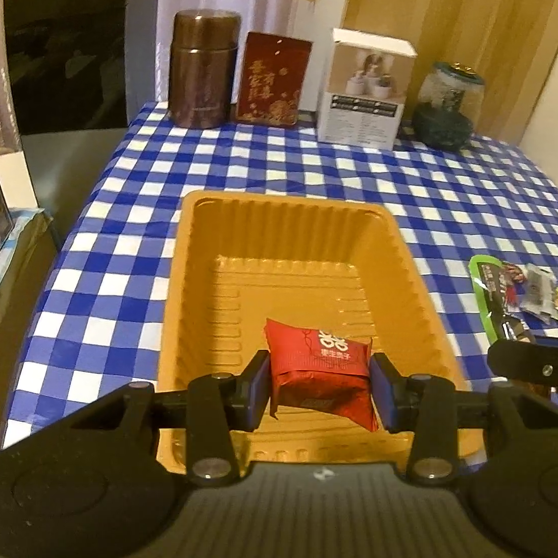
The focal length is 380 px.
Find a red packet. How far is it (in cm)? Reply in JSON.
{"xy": [320, 371], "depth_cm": 14.0}
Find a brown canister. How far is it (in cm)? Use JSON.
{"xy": [205, 34], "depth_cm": 47.7}
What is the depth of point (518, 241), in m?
0.523
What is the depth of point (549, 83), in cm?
69.9
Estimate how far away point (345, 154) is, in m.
0.602
